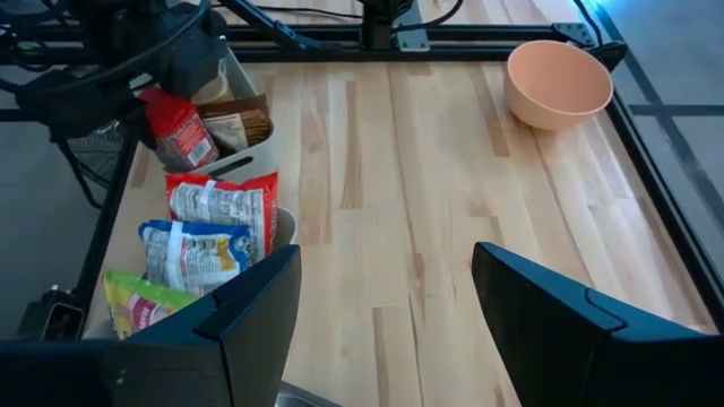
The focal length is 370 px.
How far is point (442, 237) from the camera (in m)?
0.472
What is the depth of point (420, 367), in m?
0.396
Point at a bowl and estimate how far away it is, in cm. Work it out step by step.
Position in the image: (559, 85)
Opposite edges: (505, 85), (612, 85)
Size in pixels = 612 - 505 = 107 px
Real size ≈ 15.1 cm
Depth = focal length × real size / size in pixels = 370 × 15.1 / 107 = 52.2 cm
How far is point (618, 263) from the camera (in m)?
0.465
